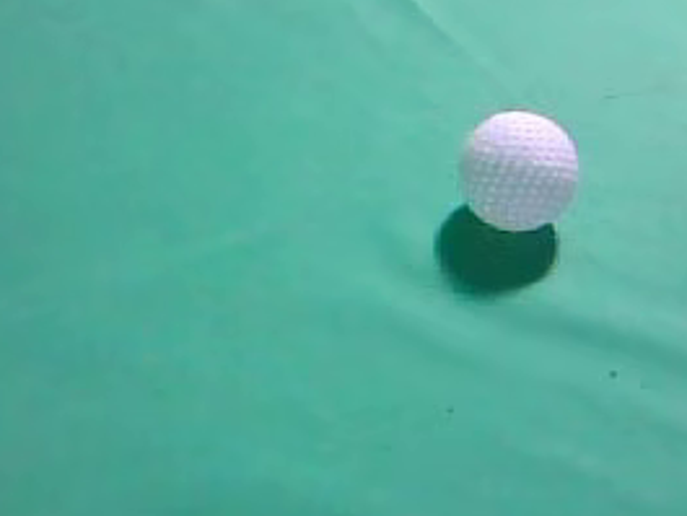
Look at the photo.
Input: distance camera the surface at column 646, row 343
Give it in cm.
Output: About 40.3cm
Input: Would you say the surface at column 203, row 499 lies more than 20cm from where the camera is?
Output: Yep
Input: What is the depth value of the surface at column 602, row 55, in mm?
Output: About 517mm
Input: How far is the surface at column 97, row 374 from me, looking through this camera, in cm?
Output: About 38.9cm
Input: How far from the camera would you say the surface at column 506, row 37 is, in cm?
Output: About 52.5cm
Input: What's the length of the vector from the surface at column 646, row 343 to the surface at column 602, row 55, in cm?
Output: About 15.7cm
